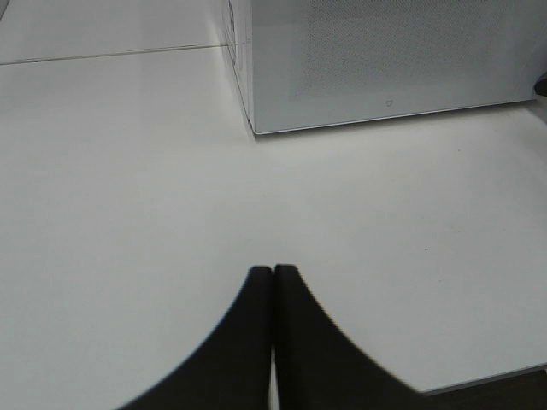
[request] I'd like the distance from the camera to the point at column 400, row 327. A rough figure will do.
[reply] 15 inches.
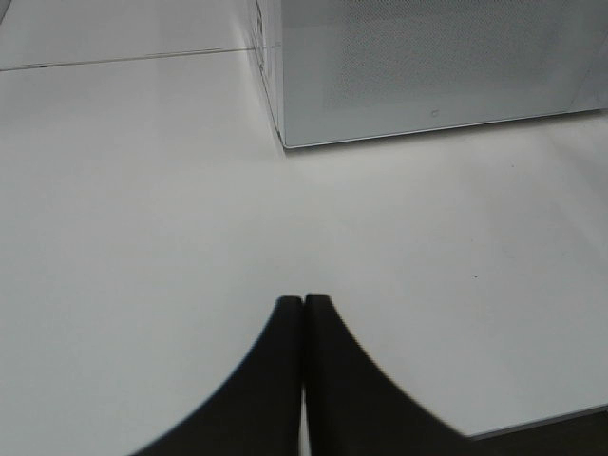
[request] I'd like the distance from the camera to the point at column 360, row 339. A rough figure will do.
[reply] 15 inches.
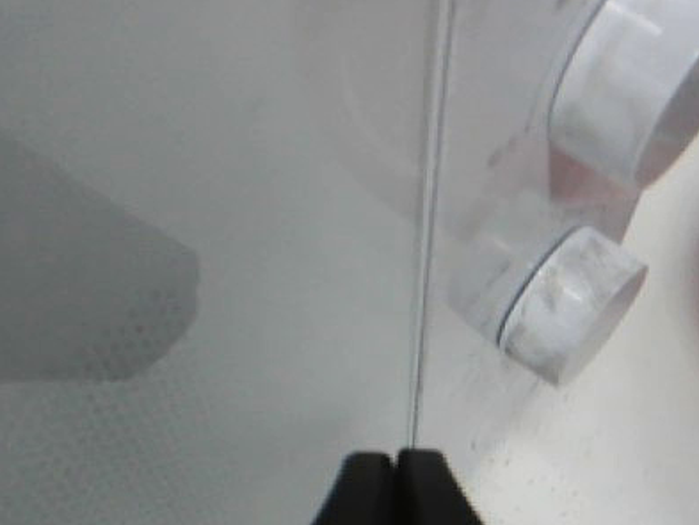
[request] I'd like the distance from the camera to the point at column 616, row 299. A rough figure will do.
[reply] 9 inches.
